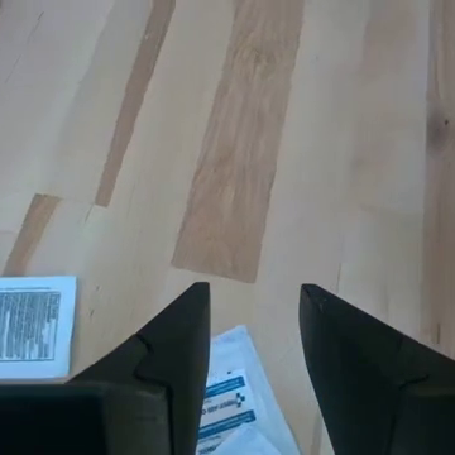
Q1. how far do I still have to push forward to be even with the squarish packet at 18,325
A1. I'd say 3.0 inches.

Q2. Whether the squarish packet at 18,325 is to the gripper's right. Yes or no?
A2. no

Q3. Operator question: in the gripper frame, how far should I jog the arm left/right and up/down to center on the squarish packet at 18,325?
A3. Move 4.3 inches left and 2.3 inches down.

